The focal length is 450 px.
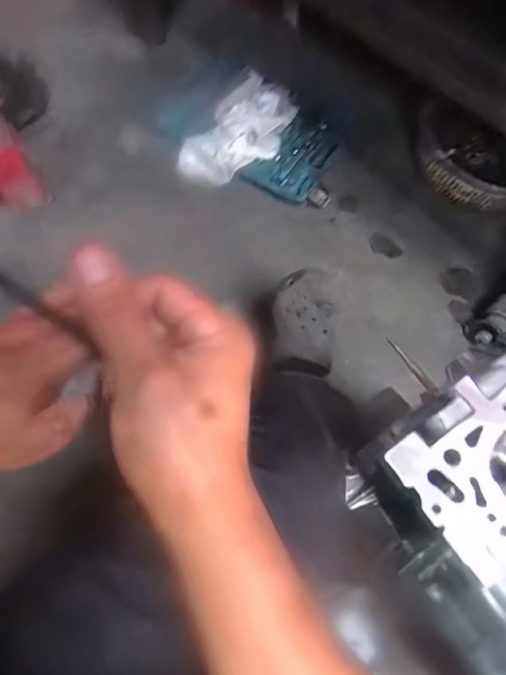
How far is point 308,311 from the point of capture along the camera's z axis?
634 millimetres

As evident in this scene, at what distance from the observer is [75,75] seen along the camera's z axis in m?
1.050

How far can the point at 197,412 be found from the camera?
0.183 m

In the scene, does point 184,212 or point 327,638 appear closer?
point 327,638

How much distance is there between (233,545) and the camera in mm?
180

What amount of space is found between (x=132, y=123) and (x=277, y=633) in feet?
3.597

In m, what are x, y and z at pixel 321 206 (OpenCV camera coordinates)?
(0.138, -0.266, 0.910)

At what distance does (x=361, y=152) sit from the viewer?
935 mm

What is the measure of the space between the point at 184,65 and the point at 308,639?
1183 millimetres

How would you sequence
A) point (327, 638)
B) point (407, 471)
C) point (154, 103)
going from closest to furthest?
point (327, 638), point (407, 471), point (154, 103)

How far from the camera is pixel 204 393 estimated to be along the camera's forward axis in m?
0.185

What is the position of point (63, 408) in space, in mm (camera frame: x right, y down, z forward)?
(-102, 39, 242)

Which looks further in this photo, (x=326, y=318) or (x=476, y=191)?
(x=476, y=191)

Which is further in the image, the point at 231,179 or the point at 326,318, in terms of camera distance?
the point at 231,179

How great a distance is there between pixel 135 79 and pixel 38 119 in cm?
24.7

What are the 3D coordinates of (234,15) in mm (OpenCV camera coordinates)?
(-42, -718, 1000)

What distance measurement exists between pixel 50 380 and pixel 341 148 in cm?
87.4

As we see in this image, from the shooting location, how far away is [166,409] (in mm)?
179

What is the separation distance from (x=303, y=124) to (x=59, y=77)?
1.909 feet

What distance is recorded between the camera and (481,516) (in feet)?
0.977

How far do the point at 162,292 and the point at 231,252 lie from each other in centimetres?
74.6

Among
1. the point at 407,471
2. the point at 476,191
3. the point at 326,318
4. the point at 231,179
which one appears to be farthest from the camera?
the point at 231,179

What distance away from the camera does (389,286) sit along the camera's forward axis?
86.1 cm
